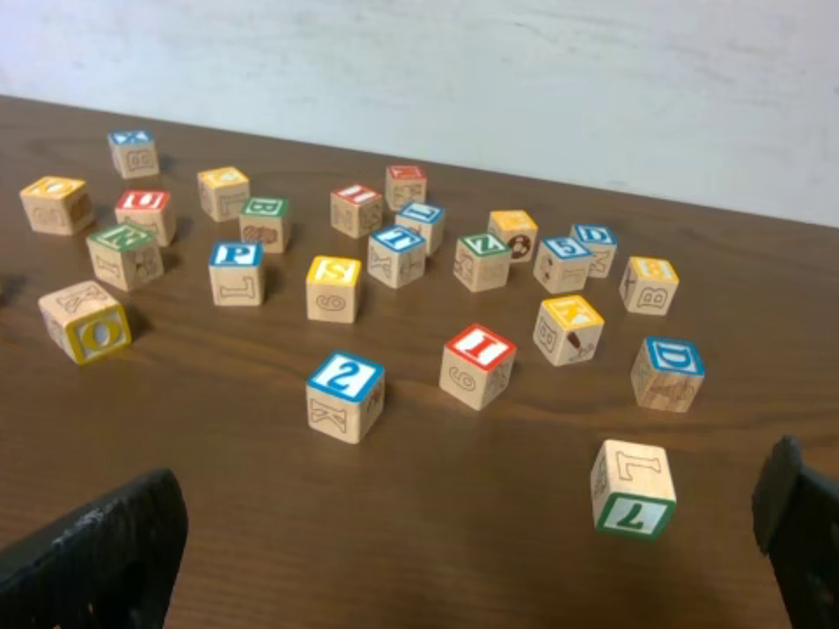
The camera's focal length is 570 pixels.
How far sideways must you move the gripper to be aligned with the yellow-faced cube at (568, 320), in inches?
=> right 2.4
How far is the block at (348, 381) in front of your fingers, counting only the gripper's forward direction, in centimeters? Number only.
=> 16.7
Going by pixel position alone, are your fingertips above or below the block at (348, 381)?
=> below
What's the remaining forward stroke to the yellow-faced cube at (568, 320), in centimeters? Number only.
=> 24.1
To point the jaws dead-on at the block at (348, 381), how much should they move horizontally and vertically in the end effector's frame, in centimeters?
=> left 5.8 / down 7.6
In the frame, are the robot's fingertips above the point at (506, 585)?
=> yes
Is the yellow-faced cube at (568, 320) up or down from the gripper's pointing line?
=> down
